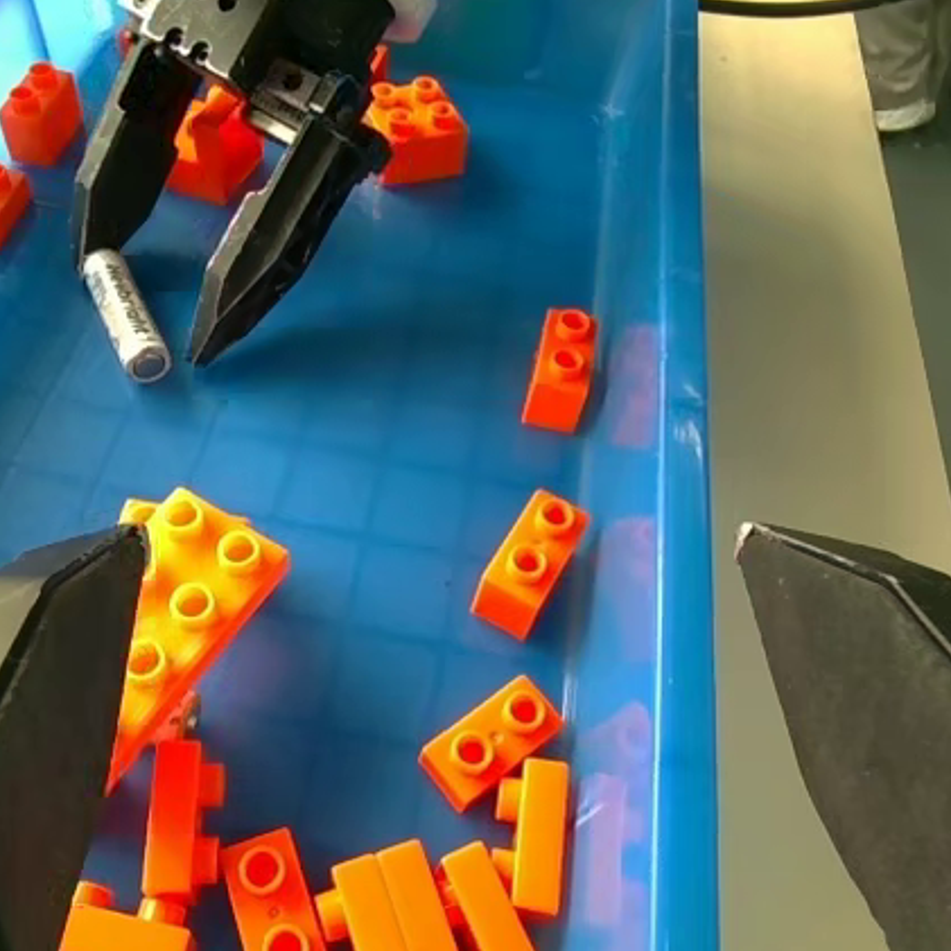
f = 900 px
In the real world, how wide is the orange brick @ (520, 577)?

Side to side, the width of the orange brick @ (520, 577) is about 0.6 inches.

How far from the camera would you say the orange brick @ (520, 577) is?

In camera coordinates, the orange brick @ (520, 577) has a depth of 8.0 inches.

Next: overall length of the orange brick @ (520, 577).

Measured end to end, the orange brick @ (520, 577) is approximately 1.3 inches.

